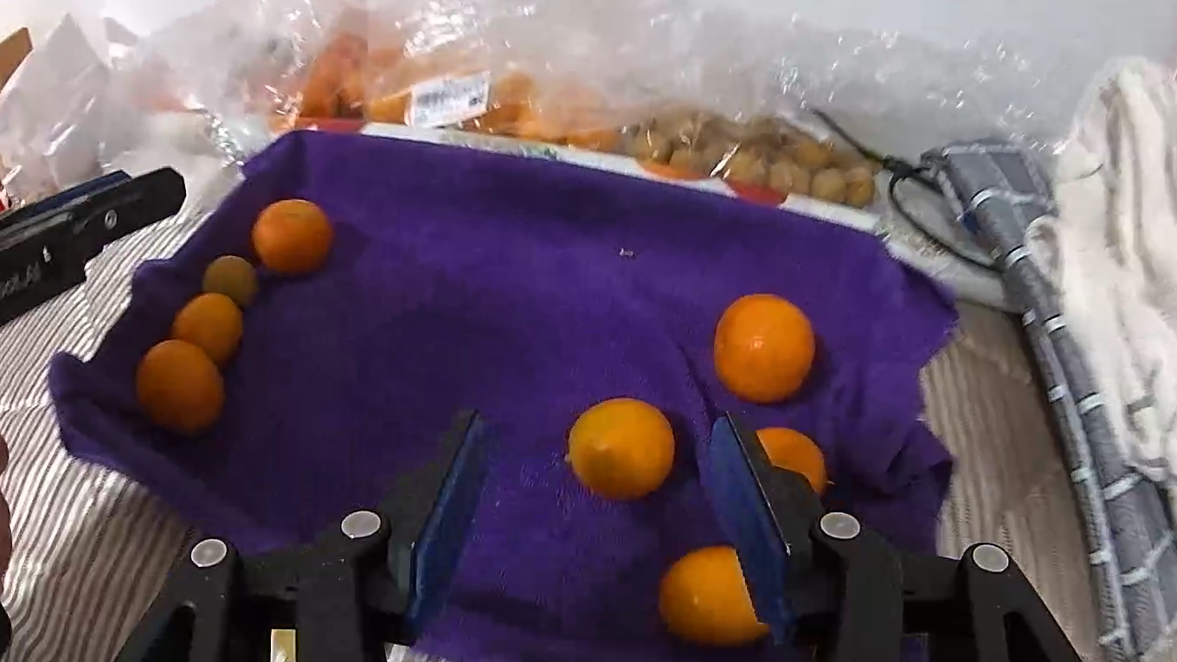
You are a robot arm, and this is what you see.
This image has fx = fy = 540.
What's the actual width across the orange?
About 35 mm, judging by the image.
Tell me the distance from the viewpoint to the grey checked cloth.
Looks like 207 mm.
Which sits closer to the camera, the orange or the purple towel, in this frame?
The orange is closer to the camera.
